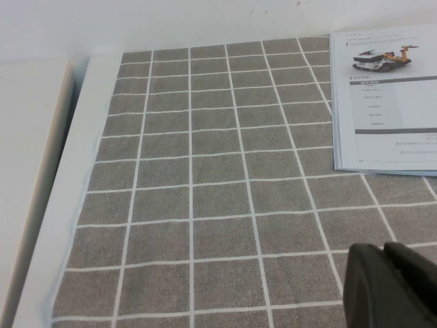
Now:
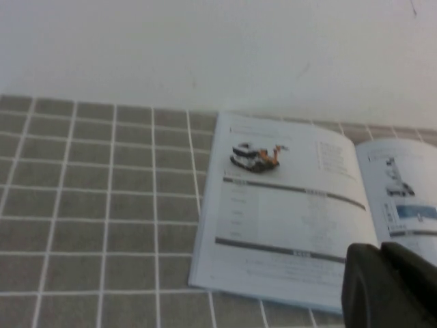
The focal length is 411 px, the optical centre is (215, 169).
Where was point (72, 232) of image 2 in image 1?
[209, 140]
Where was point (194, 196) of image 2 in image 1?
[321, 101]
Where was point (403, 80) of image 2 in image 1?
out of view
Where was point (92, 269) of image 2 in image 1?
[234, 164]
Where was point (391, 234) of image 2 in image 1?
out of view
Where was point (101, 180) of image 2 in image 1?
[225, 100]
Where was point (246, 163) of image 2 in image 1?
[372, 67]
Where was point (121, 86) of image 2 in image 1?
[228, 21]
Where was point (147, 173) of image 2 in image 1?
[268, 89]
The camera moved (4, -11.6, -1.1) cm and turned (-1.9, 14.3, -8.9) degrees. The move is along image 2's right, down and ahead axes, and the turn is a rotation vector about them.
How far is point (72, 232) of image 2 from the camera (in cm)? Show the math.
Same point in image 1: (209, 140)
Lens distortion: small
With the camera's turn undone = (209, 140) rotated by (1.9, -14.3, 8.9) degrees = (110, 116)
Shift in y = 116 - 232 = -116 px
Pixels from centre = 116 - 169 = -53 px
Depth = (focal length · move down - pixels from centre · move ahead) / shift = (411 · (-11.6) - (-53) · (-1.1)) / (-116) = (-4767.6 - 58.3) / (-116) = -4825.9 / (-116) = 41.6 cm
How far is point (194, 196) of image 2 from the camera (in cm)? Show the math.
Same point in image 1: (321, 101)
Lens distortion: small
With the camera's turn undone = (321, 101) rotated by (1.9, -14.3, 8.9) degrees = (227, 98)
Shift in y = 98 - 196 = -98 px
Pixels from centre = 98 - 169 = -71 px
Depth = (focal length · move down - pixels from centre · move ahead) / shift = (411 · (-11.6) - (-71) · (-1.1)) / (-98) = (-4767.6 - 78.1) / (-98) = -4845.7 / (-98) = 49.4 cm
